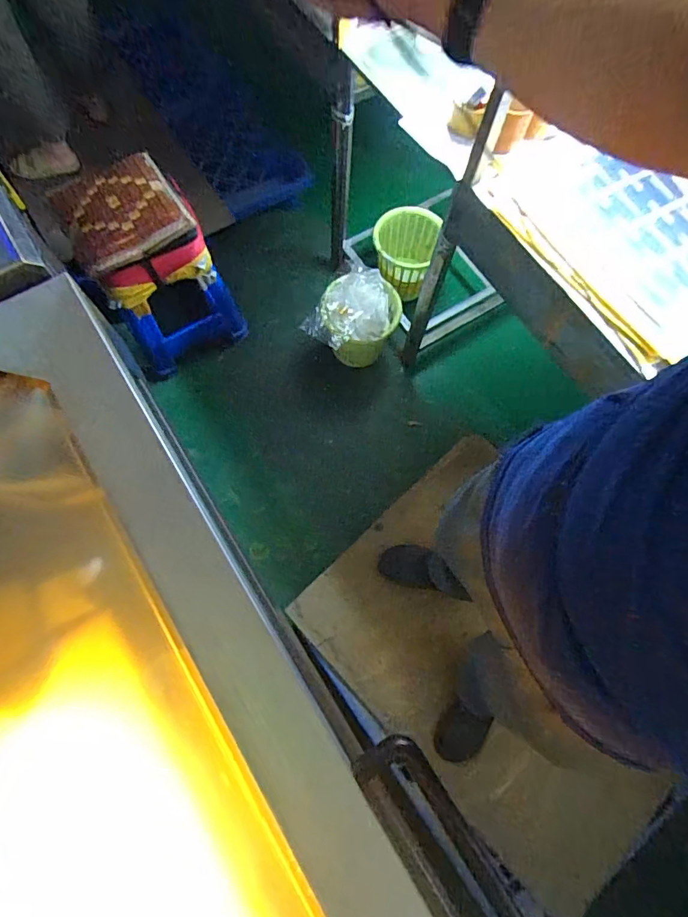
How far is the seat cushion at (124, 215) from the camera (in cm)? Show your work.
Edge pixels: (70, 244), (181, 193)
Real size ≈ 31.6 cm
Size in the image = √((181 - 70)² + (244 - 193)²) = 122 px
Focal length ≈ 460 px
Distance from the camera = focal length × real size / size in the image = 460 × 31.6 / 122 = 119.1 cm
